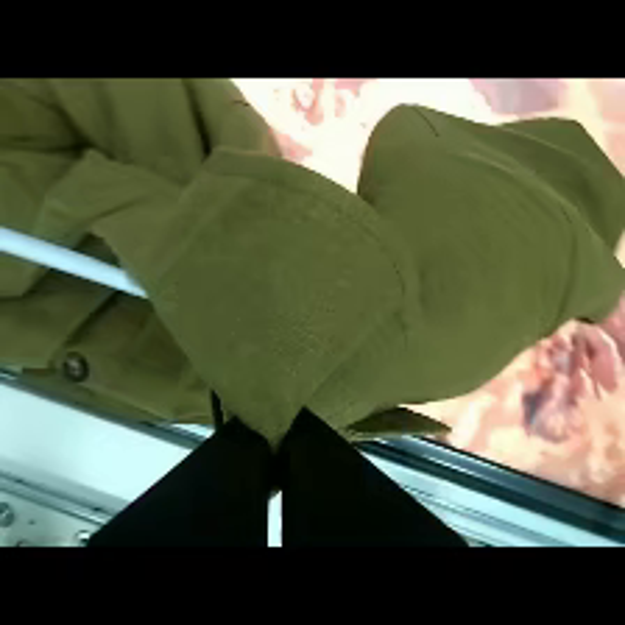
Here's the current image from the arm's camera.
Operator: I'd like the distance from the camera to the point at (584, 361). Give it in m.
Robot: Maybe 0.491 m.
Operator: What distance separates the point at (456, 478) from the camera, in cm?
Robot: Looks like 51.8 cm.
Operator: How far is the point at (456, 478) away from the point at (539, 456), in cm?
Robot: Roughly 6.7 cm in a straight line.
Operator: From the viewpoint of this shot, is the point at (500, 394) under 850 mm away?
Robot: yes
